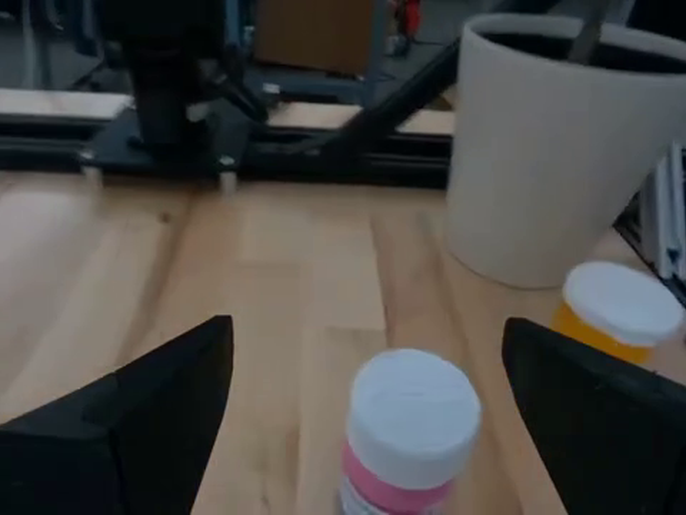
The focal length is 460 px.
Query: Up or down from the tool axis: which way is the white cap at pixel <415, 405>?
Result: down
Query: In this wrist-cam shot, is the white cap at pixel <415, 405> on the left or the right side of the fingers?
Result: right
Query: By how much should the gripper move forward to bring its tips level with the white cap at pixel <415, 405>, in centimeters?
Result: approximately 1.6 cm
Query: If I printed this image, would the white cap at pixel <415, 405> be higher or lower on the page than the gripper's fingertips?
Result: lower
